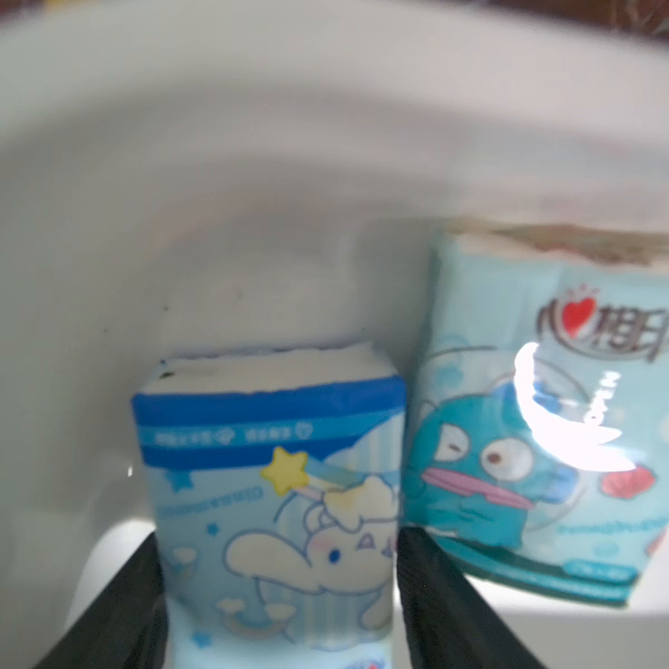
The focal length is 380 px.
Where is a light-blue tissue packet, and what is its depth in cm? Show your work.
Position in the image: (588, 372)
Endpoints: (574, 598), (624, 269)
Size in pixels = √((624 − 574)² + (598 − 269)²) = 333 px
Physical size ≈ 6.5 cm
Distance = focal length × physical size ÷ size in pixels = 380 × 6.5 ÷ 333 = 7.4 cm
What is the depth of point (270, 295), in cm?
9.1
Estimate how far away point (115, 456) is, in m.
0.098
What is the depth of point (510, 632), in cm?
6.2
